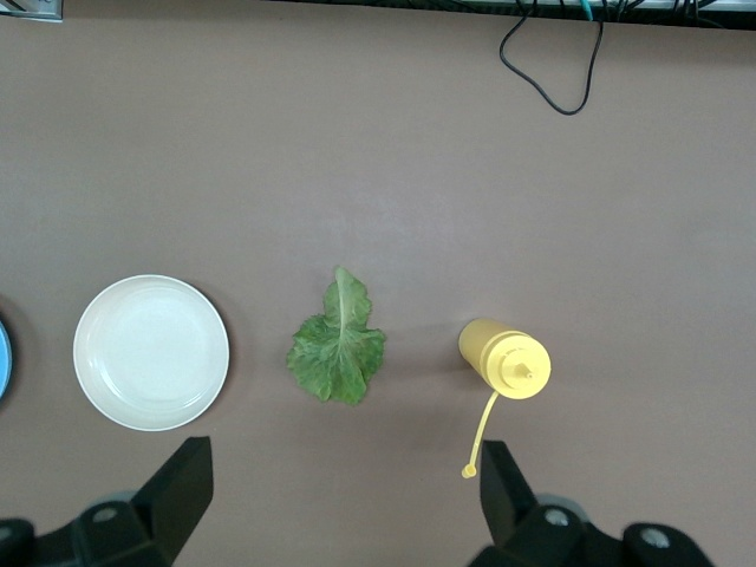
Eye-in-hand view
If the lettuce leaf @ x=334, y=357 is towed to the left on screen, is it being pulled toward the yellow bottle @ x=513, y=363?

no

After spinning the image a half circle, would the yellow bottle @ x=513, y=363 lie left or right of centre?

left

